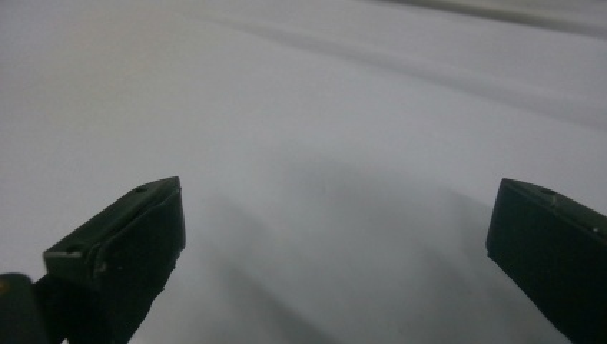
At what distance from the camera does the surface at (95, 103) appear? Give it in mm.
198 millimetres
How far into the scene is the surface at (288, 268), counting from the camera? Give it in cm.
11.9 centimetres
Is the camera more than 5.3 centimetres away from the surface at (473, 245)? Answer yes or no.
yes
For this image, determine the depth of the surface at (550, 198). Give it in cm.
7.4 centimetres
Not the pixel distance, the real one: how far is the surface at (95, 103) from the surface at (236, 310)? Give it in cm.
16.7 centimetres
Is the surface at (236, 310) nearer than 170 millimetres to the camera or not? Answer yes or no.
yes
